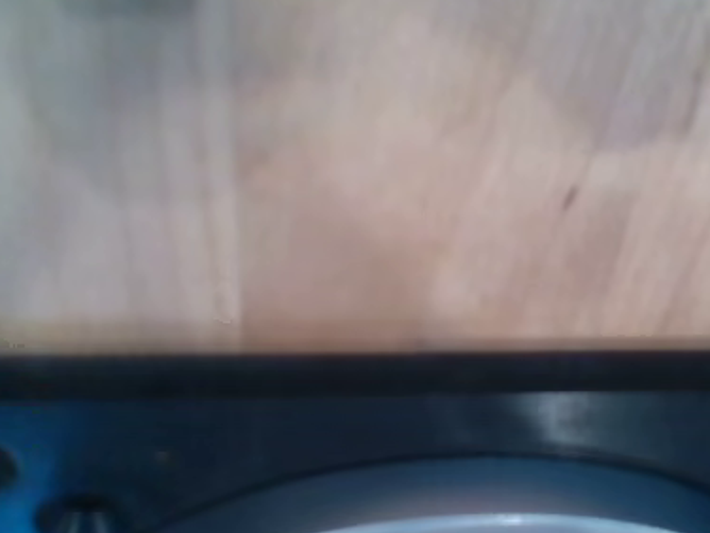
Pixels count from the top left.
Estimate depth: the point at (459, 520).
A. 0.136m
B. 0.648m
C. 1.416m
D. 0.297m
A

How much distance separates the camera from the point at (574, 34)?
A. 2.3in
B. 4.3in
B

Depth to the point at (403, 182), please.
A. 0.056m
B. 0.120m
B

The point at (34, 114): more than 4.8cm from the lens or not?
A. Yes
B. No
A

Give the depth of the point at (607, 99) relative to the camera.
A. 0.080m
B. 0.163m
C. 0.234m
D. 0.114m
D

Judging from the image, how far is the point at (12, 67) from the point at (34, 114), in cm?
0.5cm

